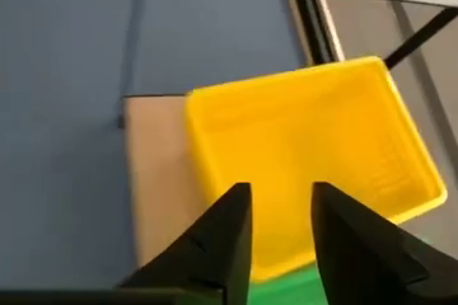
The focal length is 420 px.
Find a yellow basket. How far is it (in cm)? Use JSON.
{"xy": [303, 126], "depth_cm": 32.6}
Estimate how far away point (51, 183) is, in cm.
29.6
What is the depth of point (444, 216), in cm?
144.6
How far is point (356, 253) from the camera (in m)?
0.076
